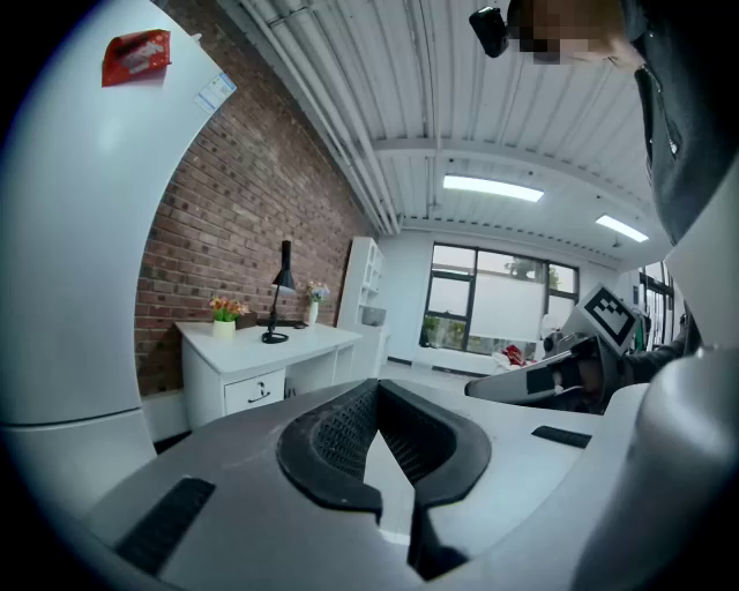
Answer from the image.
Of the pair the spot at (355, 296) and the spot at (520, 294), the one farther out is the spot at (520, 294).
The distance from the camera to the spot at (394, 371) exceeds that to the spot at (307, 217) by 1.2 m.
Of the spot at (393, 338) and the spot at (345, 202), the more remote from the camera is the spot at (393, 338).
